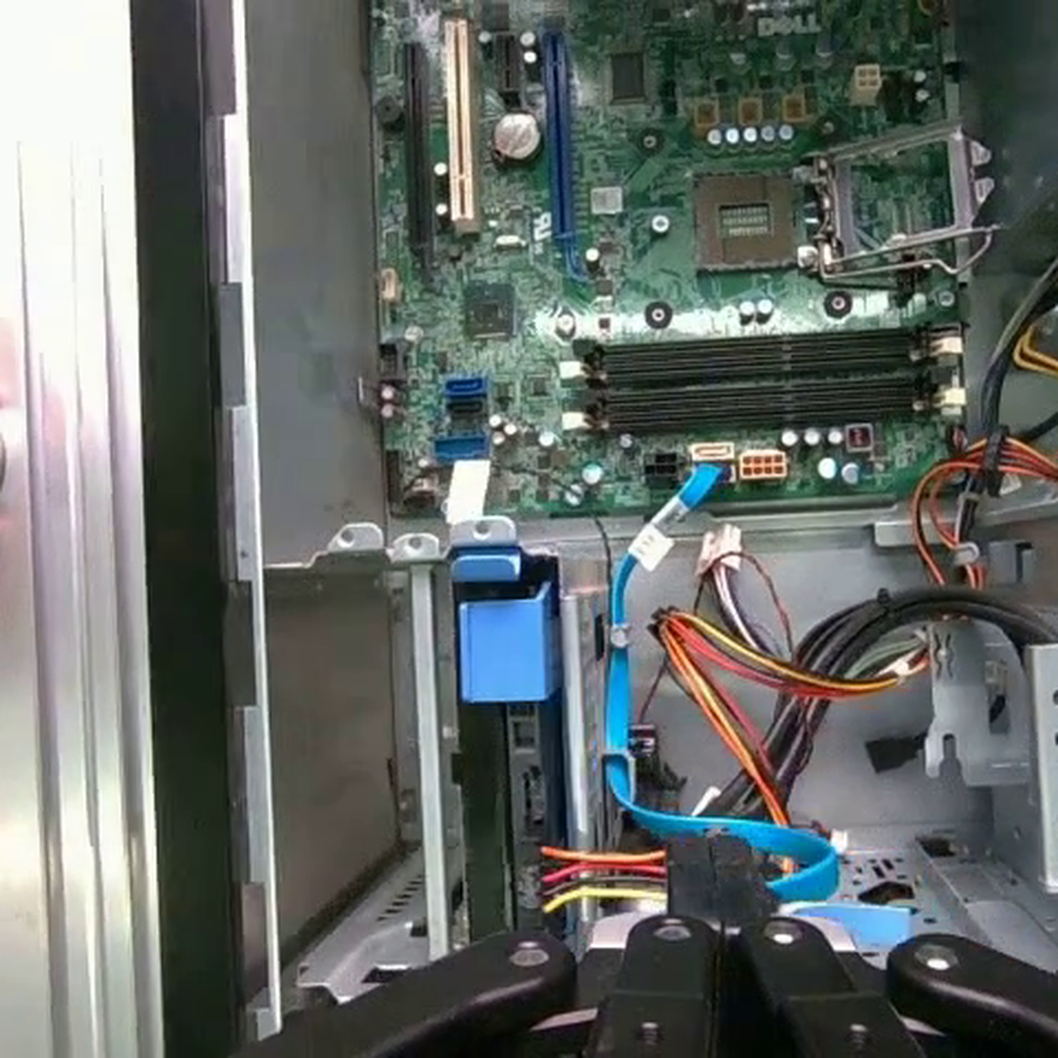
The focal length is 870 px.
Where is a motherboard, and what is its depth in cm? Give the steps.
Location: (677, 243)
Edge pixels: (380, 257), (975, 257)
Size in the image = 975 - 380 = 595 px
Actual size ≈ 25.4 cm
Depth = focal length * actual size / size in the image = 870 * 25.4 / 595 = 37.1 cm
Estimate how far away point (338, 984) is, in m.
0.235
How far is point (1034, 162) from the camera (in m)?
0.303
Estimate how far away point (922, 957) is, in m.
0.106
